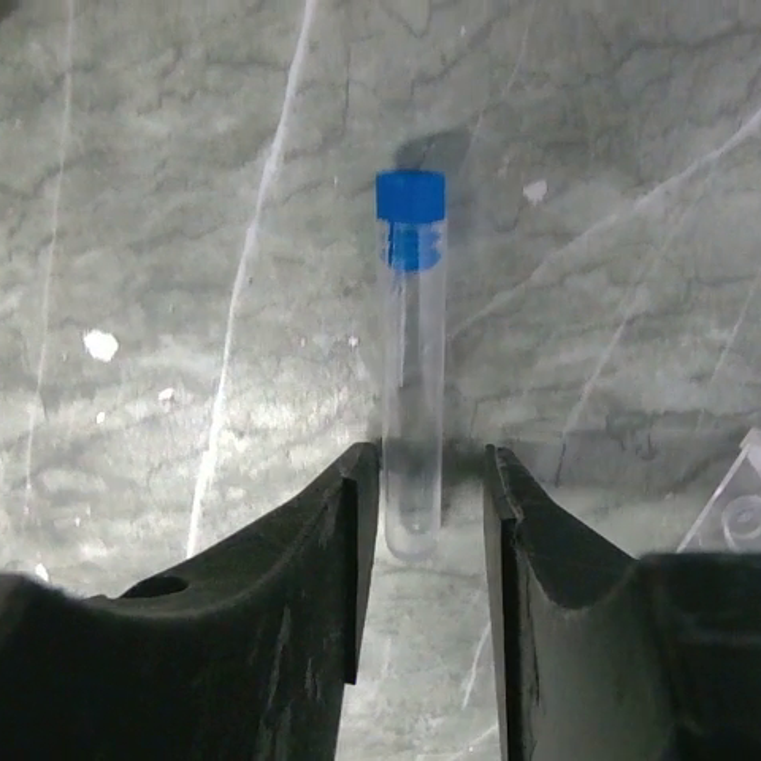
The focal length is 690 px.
1. From this photo, how wide is the tube in meters?
~0.012 m.
